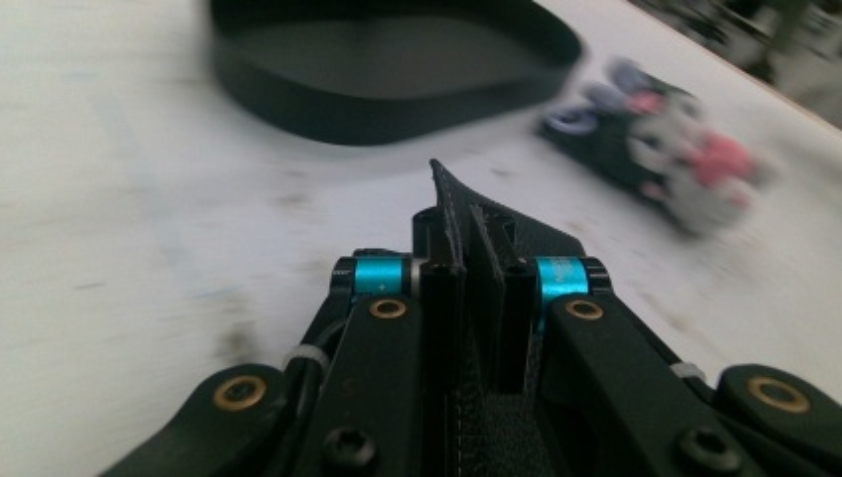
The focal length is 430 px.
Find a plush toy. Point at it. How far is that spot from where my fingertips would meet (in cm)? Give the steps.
Where the fingertips would meet: at (457, 267), depth: about 11.4 cm
Plush toy: at (638, 134), depth: about 25.4 cm
Forward = object depth - fingertip depth = 25.4 - 11.4 = 14.0 cm
Right of the fingertips: about 11.9 cm
Down from the fingertips: about -6.9 cm
Distance = sqrt(forward^2 + right^2 + down^2) = sqrt(14.0^2 + 11.9^2 + (-6.9)^2) = 19.6 cm
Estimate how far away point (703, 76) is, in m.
0.501
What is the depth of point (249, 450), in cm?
5.0
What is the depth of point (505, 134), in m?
0.286
